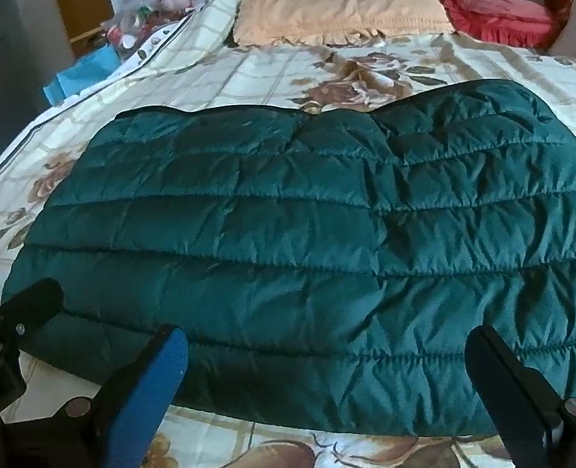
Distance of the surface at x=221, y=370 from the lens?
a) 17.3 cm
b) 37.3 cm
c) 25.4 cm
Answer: a
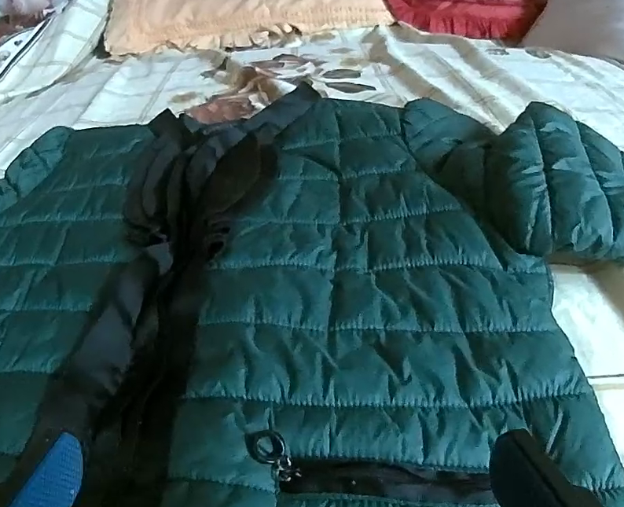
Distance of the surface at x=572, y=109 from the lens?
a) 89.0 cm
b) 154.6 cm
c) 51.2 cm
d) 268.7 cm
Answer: c
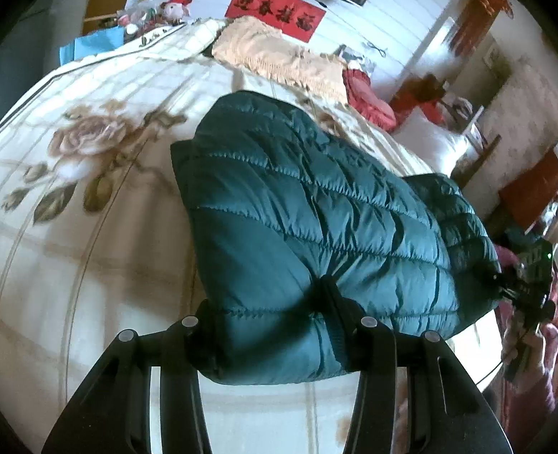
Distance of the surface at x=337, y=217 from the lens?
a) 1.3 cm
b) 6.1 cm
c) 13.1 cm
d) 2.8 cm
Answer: c
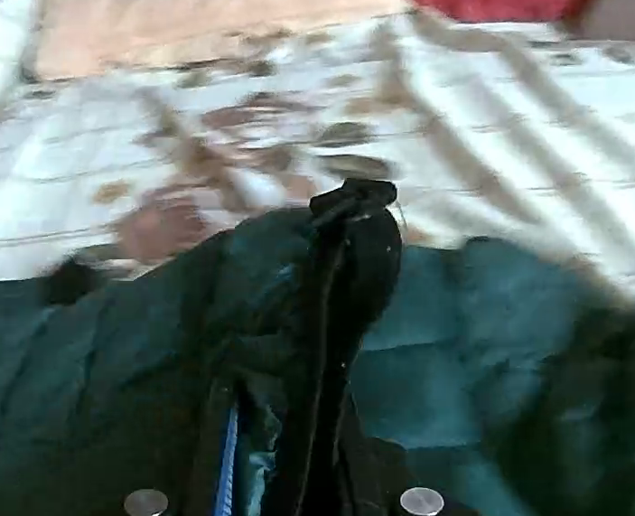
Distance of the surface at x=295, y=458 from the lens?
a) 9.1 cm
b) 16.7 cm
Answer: a
